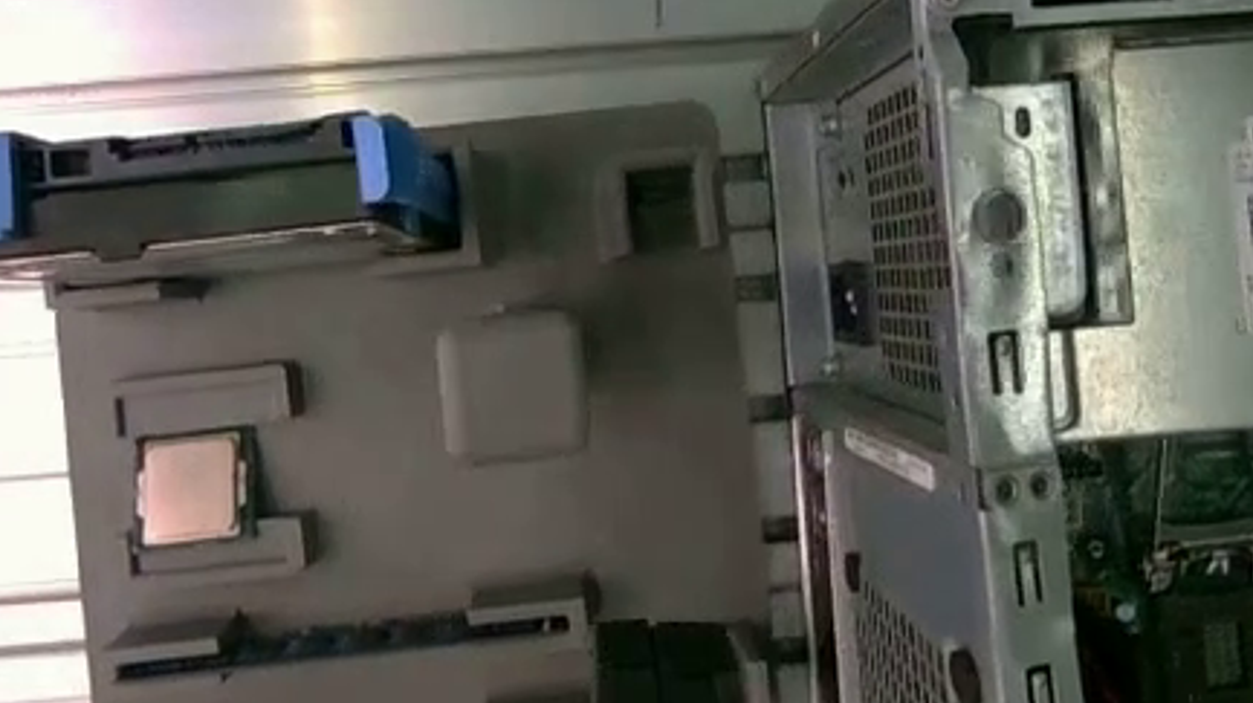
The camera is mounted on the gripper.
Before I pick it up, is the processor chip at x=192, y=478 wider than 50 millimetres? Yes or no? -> No
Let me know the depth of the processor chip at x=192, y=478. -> 14.0 inches
